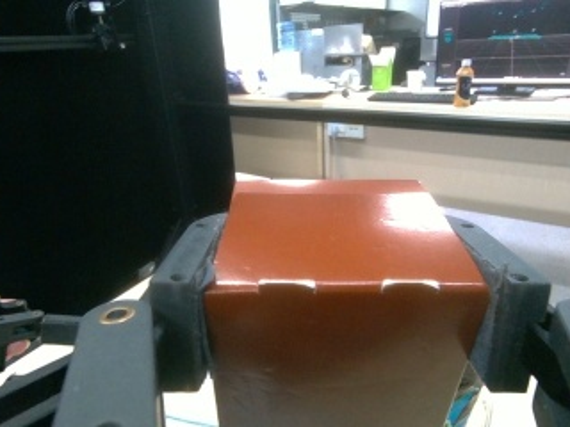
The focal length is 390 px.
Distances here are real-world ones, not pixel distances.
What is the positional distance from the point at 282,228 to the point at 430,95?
68.22 inches

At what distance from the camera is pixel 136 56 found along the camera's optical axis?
139.7cm

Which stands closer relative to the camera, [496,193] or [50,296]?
[50,296]

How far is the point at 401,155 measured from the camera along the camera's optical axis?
5.286ft

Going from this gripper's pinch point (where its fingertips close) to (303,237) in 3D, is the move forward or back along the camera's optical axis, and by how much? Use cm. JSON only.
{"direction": "back", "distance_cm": 2.8}

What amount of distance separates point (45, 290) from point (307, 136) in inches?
47.13

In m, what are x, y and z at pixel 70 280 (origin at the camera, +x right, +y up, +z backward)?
(-0.735, -0.229, -1.338)

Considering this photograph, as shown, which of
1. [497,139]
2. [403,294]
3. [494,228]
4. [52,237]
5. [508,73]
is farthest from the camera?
[494,228]

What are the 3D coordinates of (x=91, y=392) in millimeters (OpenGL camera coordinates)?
(-25, -23, -49)

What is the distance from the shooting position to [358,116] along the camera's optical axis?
44.96 inches

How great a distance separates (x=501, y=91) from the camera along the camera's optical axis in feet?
5.405

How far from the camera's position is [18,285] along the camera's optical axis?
119.8 cm

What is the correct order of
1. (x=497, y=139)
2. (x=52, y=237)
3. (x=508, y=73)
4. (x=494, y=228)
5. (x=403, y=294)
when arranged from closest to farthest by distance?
(x=403, y=294) < (x=52, y=237) < (x=497, y=139) < (x=508, y=73) < (x=494, y=228)

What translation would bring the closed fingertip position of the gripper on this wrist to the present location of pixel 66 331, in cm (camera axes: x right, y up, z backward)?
(-18.9, -9.0, -20.5)

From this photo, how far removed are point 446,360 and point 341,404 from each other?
0.083 feet

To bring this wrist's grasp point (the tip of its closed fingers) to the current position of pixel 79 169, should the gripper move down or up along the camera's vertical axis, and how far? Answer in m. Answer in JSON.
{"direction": "up", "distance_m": 0.151}

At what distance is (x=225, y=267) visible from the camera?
0.075m

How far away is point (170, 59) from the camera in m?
1.416

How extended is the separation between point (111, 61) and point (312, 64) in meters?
3.014

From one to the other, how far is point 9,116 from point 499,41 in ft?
5.885

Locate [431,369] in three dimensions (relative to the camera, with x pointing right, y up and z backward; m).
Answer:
(0.031, -0.033, -0.081)

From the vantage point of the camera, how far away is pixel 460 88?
139.6 cm

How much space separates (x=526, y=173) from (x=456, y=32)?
701 millimetres

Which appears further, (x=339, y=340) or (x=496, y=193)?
(x=496, y=193)

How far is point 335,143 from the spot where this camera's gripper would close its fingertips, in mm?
1678

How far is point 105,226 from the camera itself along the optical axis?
4.637 feet

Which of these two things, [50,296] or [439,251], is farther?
[50,296]
